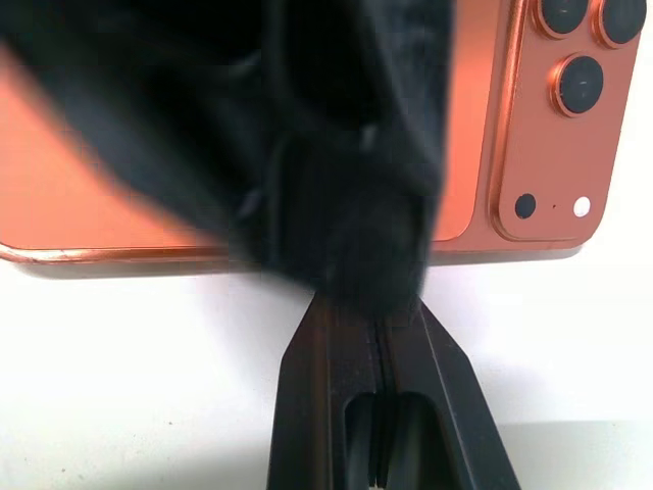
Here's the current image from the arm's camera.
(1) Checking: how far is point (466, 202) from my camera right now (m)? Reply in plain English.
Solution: Looks like 0.113 m.
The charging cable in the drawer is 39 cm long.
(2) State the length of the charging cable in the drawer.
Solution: 39 cm
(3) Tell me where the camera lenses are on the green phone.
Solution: The phone is orange, not green; its lenses are at the upper right.
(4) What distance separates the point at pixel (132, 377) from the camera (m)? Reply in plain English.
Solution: Estimated at 0.100 m.
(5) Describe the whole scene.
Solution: An orange phone lies on a white surface with its back and camera lenses facing up. A blurry dark object hangs in front of it, covering part of the phone. A black gripper reaches in from the bottom of the view.
